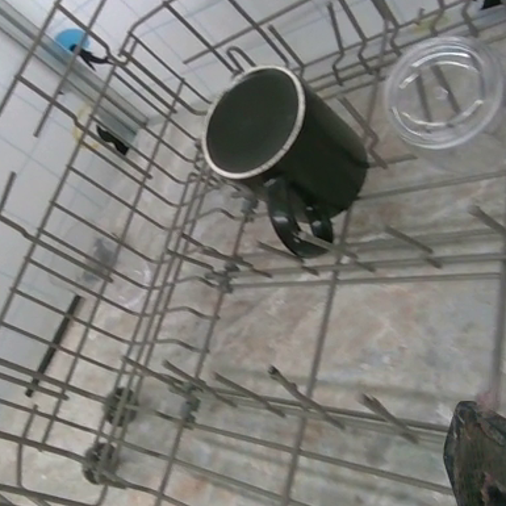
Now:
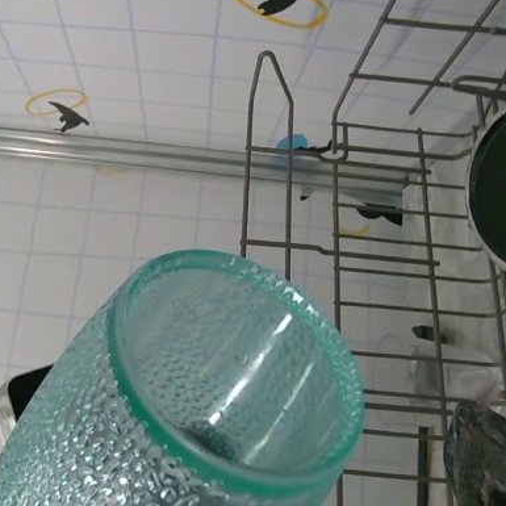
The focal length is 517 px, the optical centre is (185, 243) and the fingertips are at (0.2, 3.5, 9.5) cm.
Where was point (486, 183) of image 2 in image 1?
[226, 108]
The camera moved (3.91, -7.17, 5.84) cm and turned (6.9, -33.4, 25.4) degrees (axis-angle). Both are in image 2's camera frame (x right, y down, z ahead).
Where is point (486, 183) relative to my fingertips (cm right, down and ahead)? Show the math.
In image 1: (226, 108)
Lens distortion: small
Without the rotation = (226, 108) rotated by (-6.9, 33.4, -25.4) degrees = (500, 71)
Shift in y = 71 − 183 = -112 px
Pixels from centre = 71 − 243 = -172 px
Depth = (focal length × move down − pixels from centre × move ahead) ÷ shift = (517 × (-7.17) − (-172) × 5.84) ÷ (-112) = (-3706.89 − (-1004.48)) ÷ (-112) = -2702.41 ÷ (-112) = 24.1 cm
Right of the camera ≈ 14.2 cm
Down from the camera ≈ -2.9 cm
From the fingertips = (right, down, depth) − fingertips = (14.2, -2.9, 24.1) − (0.2, 3.5, 9.5) = (14.0, -6.4, 14.6) cm
Between the fingers? no
